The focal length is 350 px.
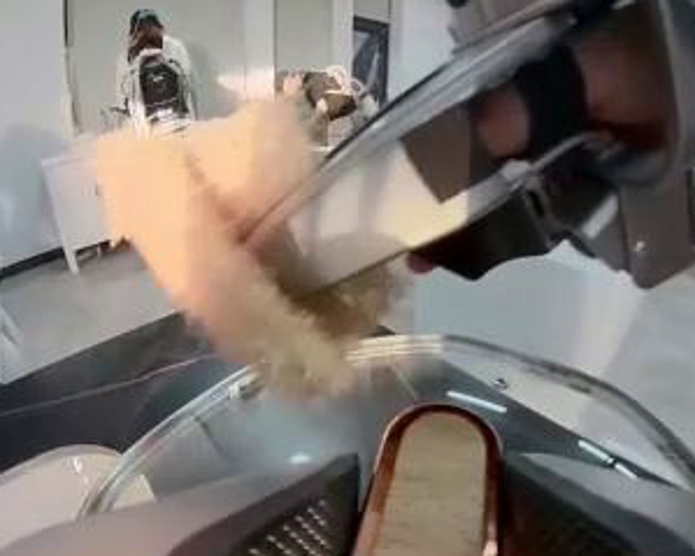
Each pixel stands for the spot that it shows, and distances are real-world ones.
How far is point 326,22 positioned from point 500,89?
159.89 inches

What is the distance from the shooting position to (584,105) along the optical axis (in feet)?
0.27

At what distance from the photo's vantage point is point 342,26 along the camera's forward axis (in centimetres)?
330.4

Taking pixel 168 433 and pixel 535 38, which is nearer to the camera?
pixel 535 38

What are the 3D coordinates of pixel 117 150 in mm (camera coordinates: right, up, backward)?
(-68, 37, -95)

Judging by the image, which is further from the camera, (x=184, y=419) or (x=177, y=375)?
(x=177, y=375)

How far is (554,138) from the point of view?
87 millimetres

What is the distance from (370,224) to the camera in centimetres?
10.2

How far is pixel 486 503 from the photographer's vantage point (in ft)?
0.19

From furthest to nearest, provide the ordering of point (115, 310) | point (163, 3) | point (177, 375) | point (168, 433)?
point (163, 3) → point (115, 310) → point (177, 375) → point (168, 433)

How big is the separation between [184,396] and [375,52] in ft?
14.65

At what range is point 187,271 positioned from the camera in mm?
93

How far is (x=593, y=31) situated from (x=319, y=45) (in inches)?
156.53

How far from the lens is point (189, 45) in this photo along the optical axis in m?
2.65

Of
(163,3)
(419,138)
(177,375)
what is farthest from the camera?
(163,3)

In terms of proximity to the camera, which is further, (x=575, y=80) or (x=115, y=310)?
(x=115, y=310)

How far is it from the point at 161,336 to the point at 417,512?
0.891ft

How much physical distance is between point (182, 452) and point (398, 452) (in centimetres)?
15.3

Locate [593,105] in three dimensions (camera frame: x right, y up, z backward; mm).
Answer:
(71, 53, -82)

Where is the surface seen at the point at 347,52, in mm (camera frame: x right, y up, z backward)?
(-88, 2438, -3462)

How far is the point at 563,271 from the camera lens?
32.45 inches

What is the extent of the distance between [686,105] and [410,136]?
8.4cm

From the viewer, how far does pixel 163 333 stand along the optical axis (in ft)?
0.91
